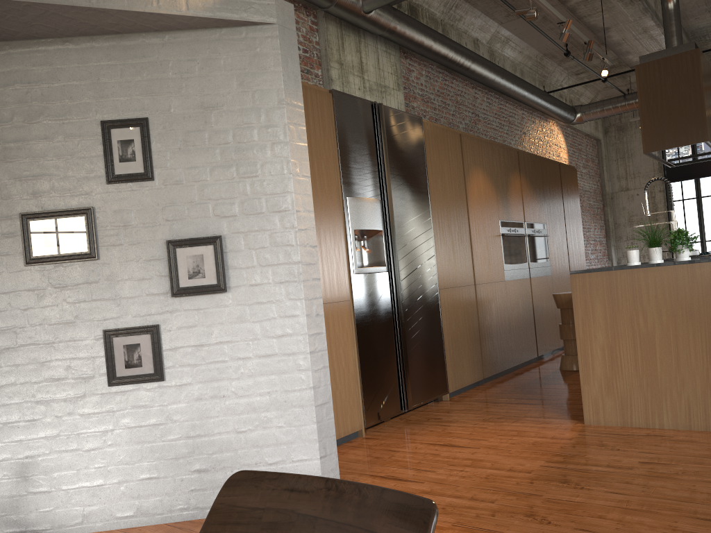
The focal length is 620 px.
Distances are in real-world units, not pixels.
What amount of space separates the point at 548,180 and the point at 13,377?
8.13 m

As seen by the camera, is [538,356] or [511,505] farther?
[538,356]

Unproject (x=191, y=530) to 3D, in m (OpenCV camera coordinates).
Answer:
(-0.94, 1.40, 3.53)

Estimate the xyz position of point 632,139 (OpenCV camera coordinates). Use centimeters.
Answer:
(686, -362, 1522)

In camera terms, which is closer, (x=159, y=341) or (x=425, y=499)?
(x=425, y=499)

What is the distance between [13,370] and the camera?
11.9ft

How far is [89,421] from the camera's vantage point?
366 cm

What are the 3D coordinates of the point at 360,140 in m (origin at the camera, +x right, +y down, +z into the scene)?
(0.05, -1.33, 5.61)

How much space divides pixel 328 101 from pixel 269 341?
2.49 metres

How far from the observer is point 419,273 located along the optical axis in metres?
6.25

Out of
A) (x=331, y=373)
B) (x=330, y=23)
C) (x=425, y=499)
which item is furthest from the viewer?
(x=330, y=23)

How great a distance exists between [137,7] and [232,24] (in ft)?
1.83

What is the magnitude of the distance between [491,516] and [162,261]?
2.38m

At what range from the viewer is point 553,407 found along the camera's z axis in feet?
18.8

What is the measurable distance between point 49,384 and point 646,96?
22.1ft

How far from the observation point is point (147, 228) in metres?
3.70

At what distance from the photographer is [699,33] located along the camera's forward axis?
11143 millimetres

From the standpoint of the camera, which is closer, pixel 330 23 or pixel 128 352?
pixel 128 352

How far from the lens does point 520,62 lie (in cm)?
1114

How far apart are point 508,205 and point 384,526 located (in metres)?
7.27

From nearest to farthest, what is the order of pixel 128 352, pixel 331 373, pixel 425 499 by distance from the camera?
pixel 425 499, pixel 128 352, pixel 331 373

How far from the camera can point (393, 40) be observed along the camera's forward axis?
24.2ft

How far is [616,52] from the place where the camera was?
993 cm
